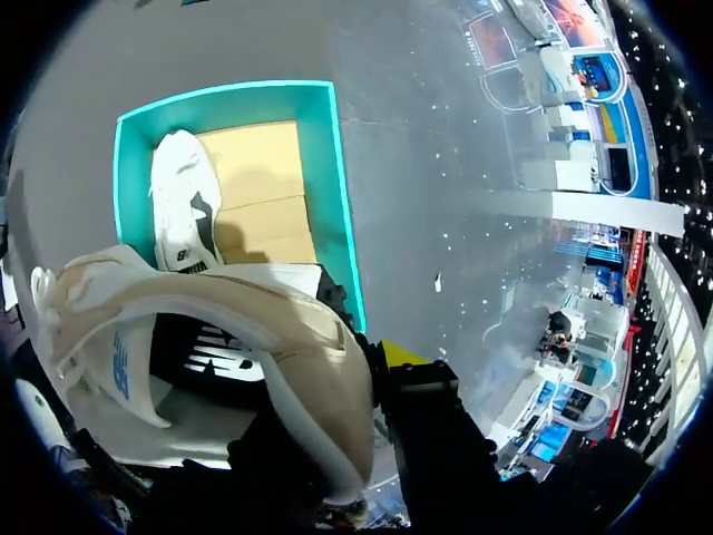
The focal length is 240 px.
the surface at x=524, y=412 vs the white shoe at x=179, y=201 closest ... white shoe at x=179, y=201
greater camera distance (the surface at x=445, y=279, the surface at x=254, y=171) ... surface at x=445, y=279
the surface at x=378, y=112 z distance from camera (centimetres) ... 45.4
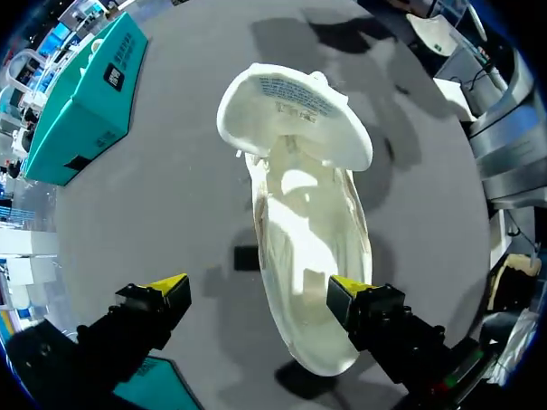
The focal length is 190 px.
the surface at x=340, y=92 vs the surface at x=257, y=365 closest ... surface at x=257, y=365
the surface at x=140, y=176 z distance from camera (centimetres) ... 23.7
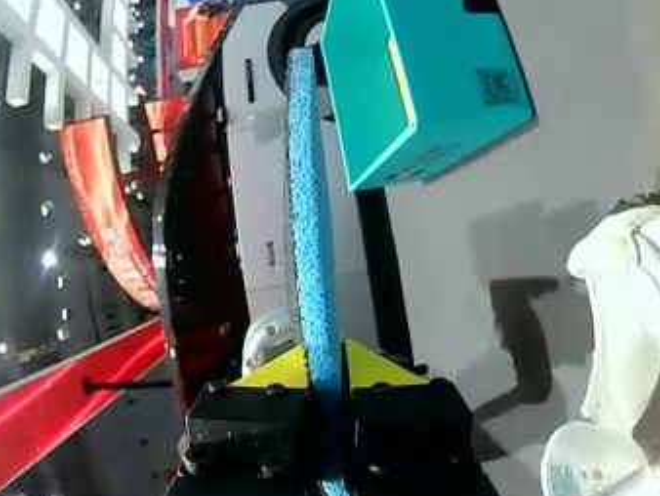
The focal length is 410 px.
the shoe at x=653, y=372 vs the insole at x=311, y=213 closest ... insole
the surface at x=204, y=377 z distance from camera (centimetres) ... 271.7
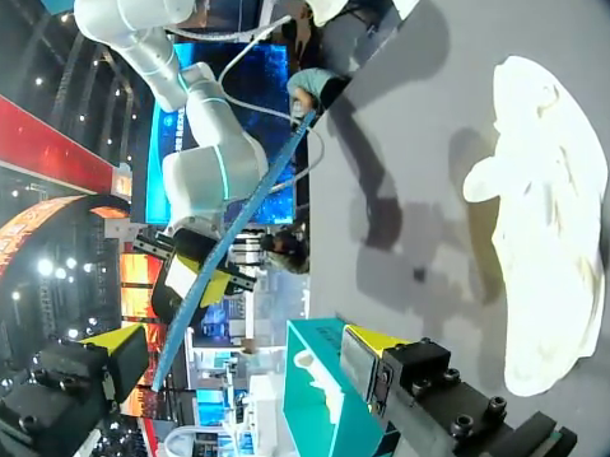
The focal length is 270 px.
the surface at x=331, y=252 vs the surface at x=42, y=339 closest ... surface at x=331, y=252
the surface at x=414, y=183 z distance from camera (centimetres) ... 42.5
